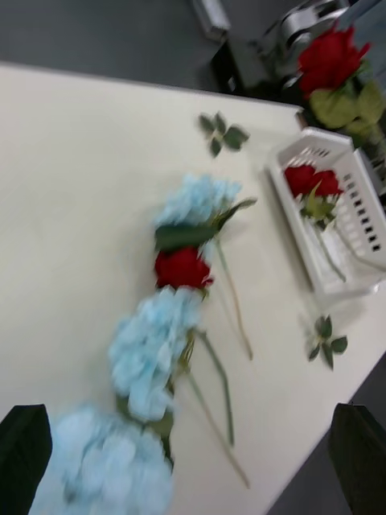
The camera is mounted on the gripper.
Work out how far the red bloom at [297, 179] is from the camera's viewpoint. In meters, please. about 0.689 m
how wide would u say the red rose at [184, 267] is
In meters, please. about 0.051 m
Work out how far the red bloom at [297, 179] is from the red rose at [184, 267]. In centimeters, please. about 40.0 cm
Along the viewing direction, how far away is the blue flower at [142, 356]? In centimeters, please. about 35.0 cm
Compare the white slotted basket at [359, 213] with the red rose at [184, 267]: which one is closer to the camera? the red rose
